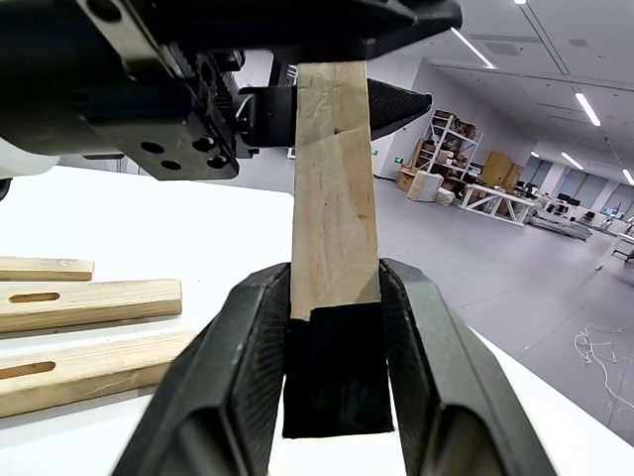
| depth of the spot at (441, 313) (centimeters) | 6.7 |
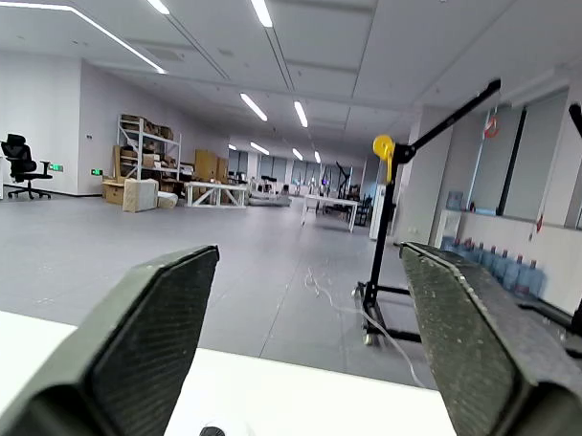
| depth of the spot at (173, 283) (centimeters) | 7.2 |
